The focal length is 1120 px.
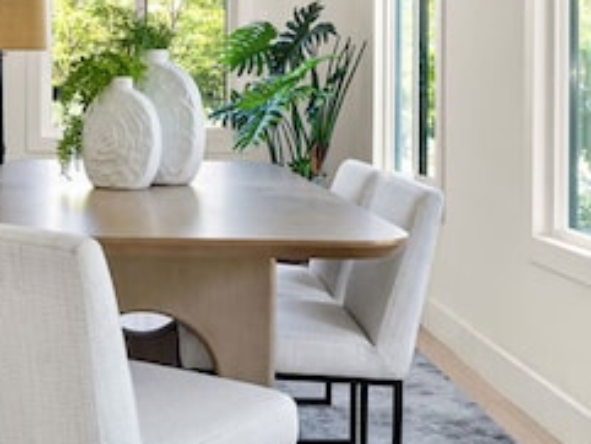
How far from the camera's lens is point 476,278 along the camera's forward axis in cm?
418

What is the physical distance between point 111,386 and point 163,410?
275 mm

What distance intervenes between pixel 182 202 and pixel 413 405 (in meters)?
1.48

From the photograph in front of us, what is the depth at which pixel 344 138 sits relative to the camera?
6275mm

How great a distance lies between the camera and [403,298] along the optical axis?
240 centimetres

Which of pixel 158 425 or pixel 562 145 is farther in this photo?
pixel 562 145

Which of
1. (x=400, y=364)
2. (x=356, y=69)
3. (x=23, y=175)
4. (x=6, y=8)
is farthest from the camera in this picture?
(x=356, y=69)

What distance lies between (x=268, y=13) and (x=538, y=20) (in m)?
2.86

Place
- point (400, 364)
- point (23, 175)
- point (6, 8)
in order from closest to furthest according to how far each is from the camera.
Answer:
point (400, 364), point (23, 175), point (6, 8)

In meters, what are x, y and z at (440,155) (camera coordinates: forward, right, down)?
(4.62, 0.57, -0.27)

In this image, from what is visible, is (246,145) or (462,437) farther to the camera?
(246,145)

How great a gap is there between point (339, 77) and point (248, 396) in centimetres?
407

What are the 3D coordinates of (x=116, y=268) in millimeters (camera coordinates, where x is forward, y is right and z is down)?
(2276, -364, 96)

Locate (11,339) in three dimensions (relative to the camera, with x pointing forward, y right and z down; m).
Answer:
(1.51, -0.39, 0.16)

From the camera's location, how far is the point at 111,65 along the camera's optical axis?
8.60 ft

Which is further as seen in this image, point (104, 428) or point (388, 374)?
point (388, 374)

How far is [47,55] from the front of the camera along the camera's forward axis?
6026 millimetres

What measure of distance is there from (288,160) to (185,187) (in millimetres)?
3338

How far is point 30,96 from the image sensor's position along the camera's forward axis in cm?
597

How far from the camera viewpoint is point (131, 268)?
89.8 inches

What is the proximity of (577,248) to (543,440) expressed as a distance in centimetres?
55

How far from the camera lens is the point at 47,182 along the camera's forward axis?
2.87 metres

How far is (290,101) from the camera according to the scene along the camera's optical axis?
5.60m
